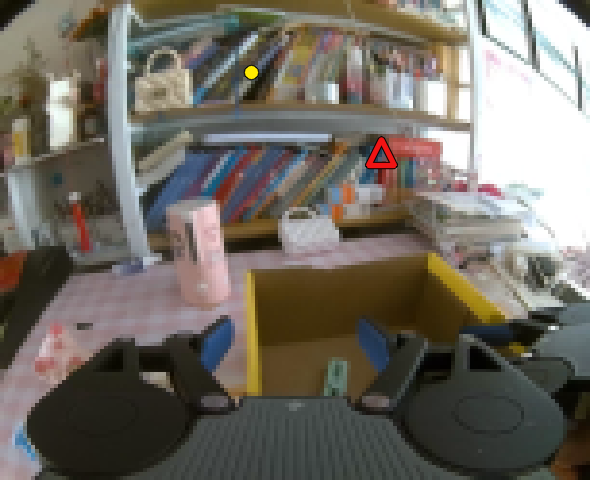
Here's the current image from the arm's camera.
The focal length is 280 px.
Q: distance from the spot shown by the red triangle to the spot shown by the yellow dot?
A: My estimate is 40 cm.
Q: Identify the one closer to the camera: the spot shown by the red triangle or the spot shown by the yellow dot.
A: Pretty sure it's the spot shown by the yellow dot.
